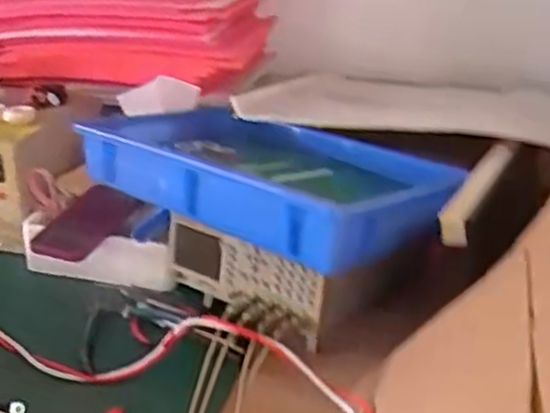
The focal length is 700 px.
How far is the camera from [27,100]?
1065 millimetres

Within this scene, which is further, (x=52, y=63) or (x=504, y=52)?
(x=504, y=52)

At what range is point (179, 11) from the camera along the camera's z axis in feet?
3.568

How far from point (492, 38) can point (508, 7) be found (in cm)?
6.6

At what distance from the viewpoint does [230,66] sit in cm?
108.9

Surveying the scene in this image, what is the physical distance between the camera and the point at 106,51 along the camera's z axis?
1.119 metres

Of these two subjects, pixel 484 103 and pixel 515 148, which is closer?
pixel 515 148

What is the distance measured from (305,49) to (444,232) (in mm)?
841

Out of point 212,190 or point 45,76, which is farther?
point 45,76

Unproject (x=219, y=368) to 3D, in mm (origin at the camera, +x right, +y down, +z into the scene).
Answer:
(-61, 179, 780)

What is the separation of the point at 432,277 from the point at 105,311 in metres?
0.409

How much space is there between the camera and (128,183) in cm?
86.3

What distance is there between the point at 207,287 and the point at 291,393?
0.155 meters

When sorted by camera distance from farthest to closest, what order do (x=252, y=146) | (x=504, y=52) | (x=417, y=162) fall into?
1. (x=504, y=52)
2. (x=252, y=146)
3. (x=417, y=162)

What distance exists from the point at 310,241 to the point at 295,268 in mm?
70

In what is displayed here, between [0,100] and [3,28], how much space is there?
19.7cm

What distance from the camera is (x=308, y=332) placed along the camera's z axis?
0.749 metres

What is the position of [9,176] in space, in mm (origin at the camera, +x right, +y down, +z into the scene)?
(-357, -40, 931)

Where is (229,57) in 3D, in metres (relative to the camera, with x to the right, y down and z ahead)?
(-0.071, -0.233, 1.086)

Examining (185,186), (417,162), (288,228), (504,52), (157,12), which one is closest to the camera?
(288,228)

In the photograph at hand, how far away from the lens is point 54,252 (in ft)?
2.788

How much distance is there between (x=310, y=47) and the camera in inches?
56.98

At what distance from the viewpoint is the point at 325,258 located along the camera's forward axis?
689 mm
